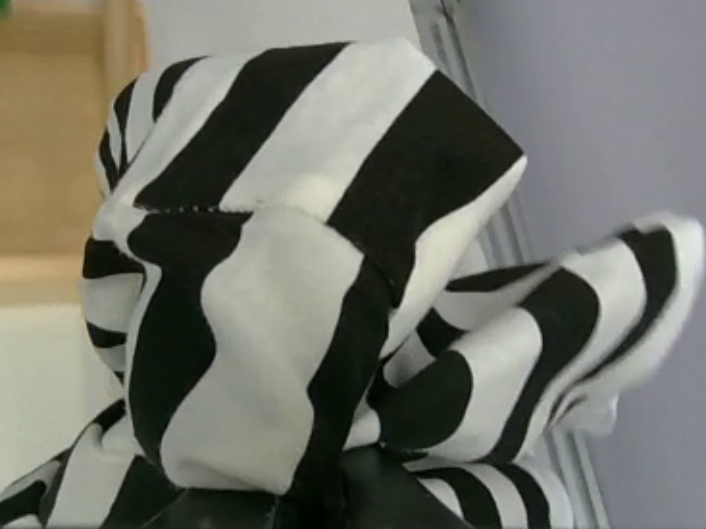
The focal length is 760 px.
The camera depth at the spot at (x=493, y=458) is 14 centimeters.
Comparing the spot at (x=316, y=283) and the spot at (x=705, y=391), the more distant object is the spot at (x=705, y=391).
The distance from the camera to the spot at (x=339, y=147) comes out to 11 centimeters.
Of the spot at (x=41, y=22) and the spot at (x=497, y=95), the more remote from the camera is the spot at (x=497, y=95).
